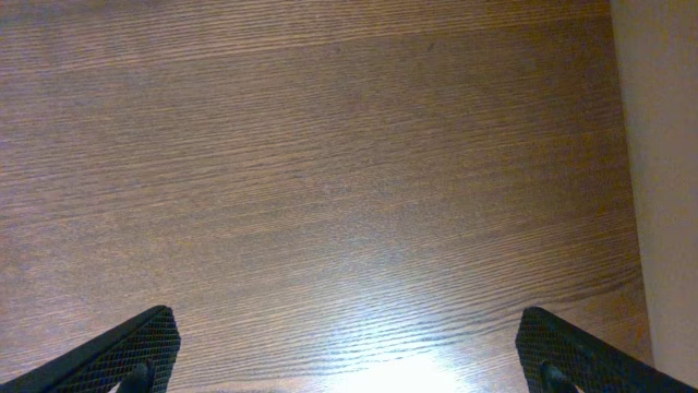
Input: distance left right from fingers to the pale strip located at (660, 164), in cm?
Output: I'd say 28.9 cm to the right.
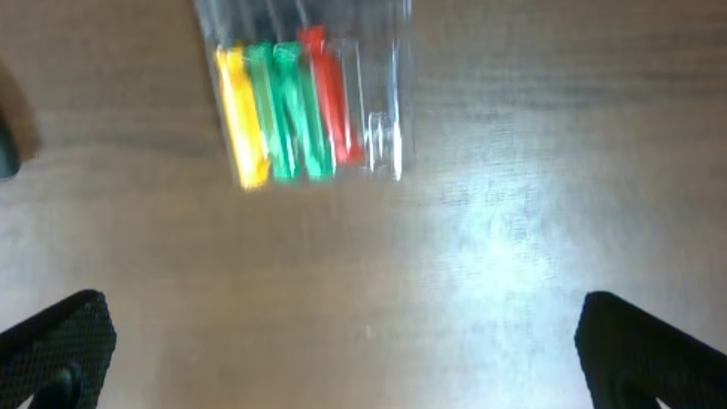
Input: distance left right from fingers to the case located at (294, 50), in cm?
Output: I'd say 1.8 cm to the left.
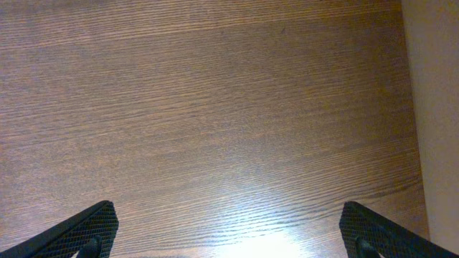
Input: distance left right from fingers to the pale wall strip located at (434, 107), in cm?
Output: I'd say 28.9 cm to the right.
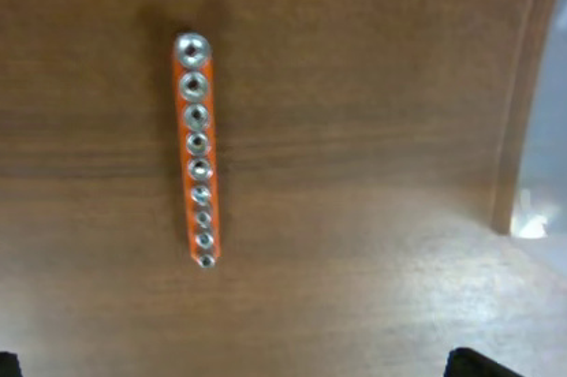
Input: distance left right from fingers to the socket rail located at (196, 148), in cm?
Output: I'd say 1.9 cm to the left.
